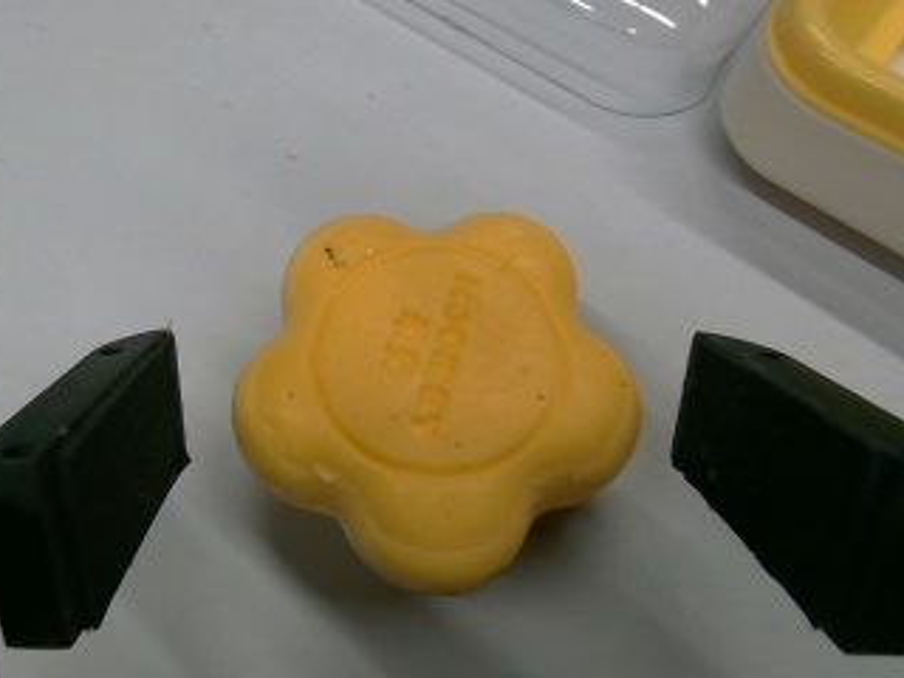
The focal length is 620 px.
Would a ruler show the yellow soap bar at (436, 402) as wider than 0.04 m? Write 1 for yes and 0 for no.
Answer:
1
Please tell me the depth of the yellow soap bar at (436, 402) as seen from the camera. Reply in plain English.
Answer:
The yellow soap bar at (436, 402) is at a depth of 0.091 m.
